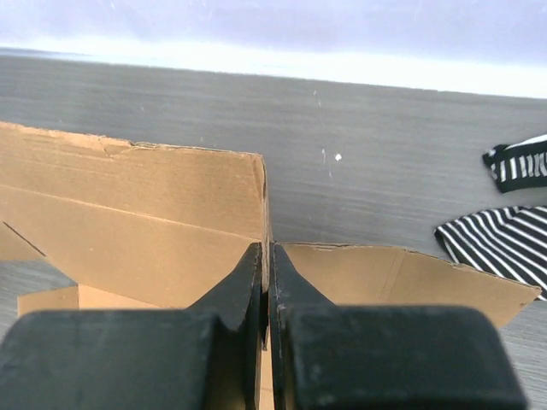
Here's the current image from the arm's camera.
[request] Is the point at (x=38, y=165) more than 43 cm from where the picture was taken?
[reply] Nope
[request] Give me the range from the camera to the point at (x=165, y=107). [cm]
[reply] It's 46.6 cm away.
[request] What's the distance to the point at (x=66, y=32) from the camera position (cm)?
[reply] About 50.8 cm.
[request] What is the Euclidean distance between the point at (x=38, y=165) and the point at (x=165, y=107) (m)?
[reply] I'd say 0.312 m.
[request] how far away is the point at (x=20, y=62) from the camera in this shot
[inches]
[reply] Somewhere near 21.4 in.
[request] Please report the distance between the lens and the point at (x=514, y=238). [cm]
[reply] Depth: 32.8 cm.
